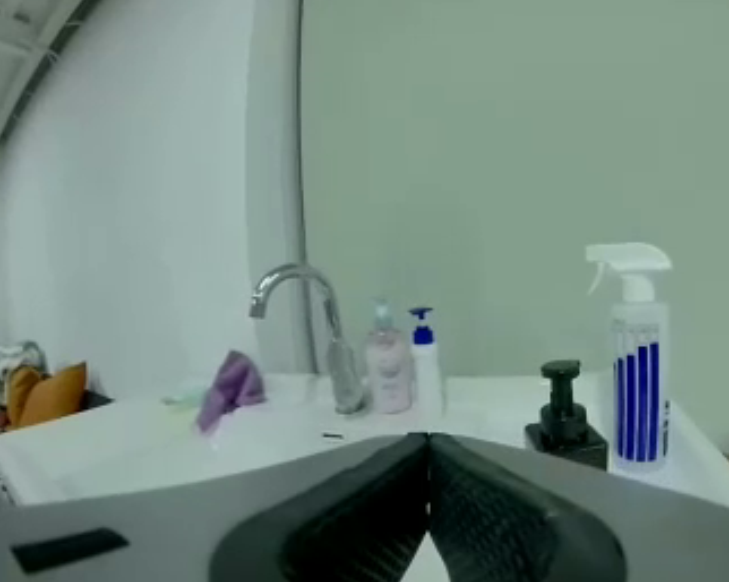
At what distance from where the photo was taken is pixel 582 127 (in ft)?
1.867

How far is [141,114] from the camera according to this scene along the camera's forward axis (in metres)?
0.992

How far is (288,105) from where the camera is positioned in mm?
888

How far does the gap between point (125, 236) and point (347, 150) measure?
30.80 inches

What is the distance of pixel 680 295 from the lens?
511 millimetres

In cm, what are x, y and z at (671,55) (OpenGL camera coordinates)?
(63.7, 51.1, -45.3)

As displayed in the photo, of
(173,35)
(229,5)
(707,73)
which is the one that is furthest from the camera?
(173,35)

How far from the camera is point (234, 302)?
0.784m

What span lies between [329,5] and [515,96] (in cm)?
63.9

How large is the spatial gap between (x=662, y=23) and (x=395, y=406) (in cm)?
98.1

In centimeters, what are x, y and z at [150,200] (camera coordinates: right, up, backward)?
(-63.8, 25.4, -94.7)

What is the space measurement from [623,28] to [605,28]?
4.3cm

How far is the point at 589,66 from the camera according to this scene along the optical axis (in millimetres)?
544

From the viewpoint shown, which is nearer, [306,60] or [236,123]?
[236,123]

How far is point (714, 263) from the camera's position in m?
0.470

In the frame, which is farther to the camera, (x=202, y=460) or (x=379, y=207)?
(x=379, y=207)

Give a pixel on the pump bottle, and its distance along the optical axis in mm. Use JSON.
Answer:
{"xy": [562, 417], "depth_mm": 279}

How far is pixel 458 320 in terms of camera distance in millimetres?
730
